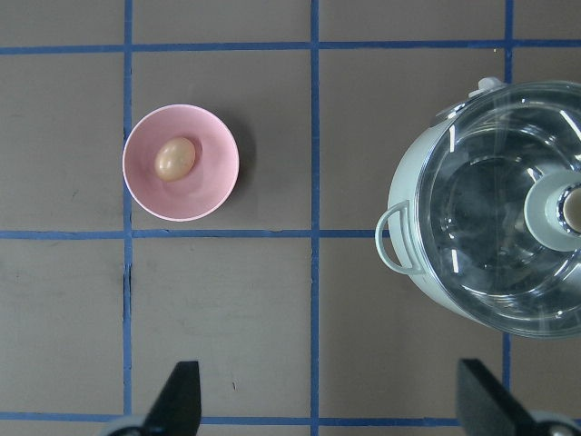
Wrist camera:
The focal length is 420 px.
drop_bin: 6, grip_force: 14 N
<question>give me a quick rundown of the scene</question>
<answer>A pink bowl holding a tan egg-shaped object sits at the upper left of a grey-brown surface marked with a blue grid. A white pot with a transparent lid is on the right, partly out of frame. Dark gripper fingers show along the bottom edge.</answer>
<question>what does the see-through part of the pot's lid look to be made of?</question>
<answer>It looks like clear glass.</answer>
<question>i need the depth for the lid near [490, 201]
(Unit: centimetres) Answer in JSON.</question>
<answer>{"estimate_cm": 48.4}</answer>
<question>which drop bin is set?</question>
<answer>Bin 6</answer>
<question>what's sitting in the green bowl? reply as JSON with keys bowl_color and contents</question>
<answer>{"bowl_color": "pink, not green", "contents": "one tan egg-shaped object"}</answer>
